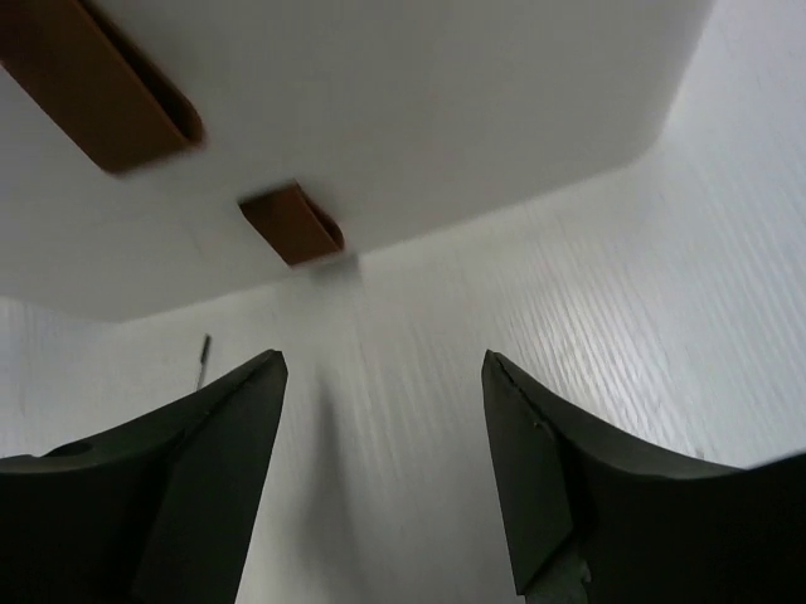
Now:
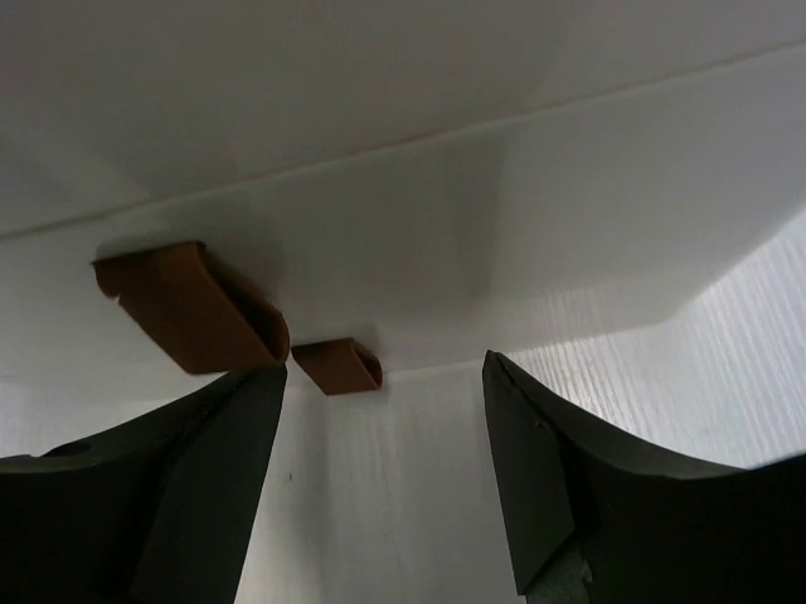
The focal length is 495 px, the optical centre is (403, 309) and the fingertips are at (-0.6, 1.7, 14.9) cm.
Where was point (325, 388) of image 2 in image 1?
[284, 254]
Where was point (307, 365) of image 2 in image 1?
[261, 227]
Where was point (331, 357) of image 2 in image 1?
[286, 215]
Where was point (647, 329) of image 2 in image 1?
[622, 170]
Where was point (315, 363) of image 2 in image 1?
[269, 225]
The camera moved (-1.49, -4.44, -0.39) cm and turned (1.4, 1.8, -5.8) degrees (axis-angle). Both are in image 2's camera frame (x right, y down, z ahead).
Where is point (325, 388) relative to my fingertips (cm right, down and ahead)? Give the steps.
In image 1: (284, 254)
Lens distortion: small
With the camera's turn undone = (284, 254) rotated by (-1.4, -1.8, 5.8) degrees = (273, 253)
Shift in y = 253 - 388 = -135 px
Pixels from centre = 253 - 309 = -56 px
Depth = (focal length * move down - pixels from centre * move ahead) / shift = (495 * (-4.44) - (-56) * (-0.39)) / (-135) = (-2197.8 - 21.84) / (-135) = -2219.64 / (-135) = 16.4 cm
Right of the camera = (x - centre x) * depth / focal length = (325 - 403) * 16.4 / 495 = -2.6 cm
Down from the camera = (y - centre y) * depth / focal length = (388 - 309) * 16.4 / 495 = 2.6 cm
Offset = (right, down, depth) - fingertips = (-2.6, 2.6, 16.4) - (-0.6, 1.7, 14.9) = (-2.0, 0.9, 1.5) cm
Between the fingers? maybe
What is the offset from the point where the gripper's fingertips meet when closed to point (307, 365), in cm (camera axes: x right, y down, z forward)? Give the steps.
In image 1: (261, 227)
Lens distortion: small
With the camera's turn undone = (261, 227) rotated by (-1.4, -1.8, 5.8) degrees = (253, 224)
Shift in y = 224 - 365 = -141 px
Pixels from centre = 224 - 309 = -85 px
Depth = (focal length * move down - pixels from centre * move ahead) / shift = (495 * (-4.44) - (-85) * (-0.39)) / (-141) = (-2197.8 - 33.15) / (-141) = -2230.95 / (-141) = 15.8 cm
Right of the camera = (x - centre x) * depth / focal length = (307 - 403) * 15.8 / 495 = -3.1 cm
Down from the camera = (y - centre y) * depth / focal length = (365 - 309) * 15.8 / 495 = 1.8 cm
Offset = (right, down, depth) - fingertips = (-3.1, 1.8, 15.8) - (-0.6, 1.7, 14.9) = (-2.5, 0.1, 0.9) cm
Between the fingers? maybe
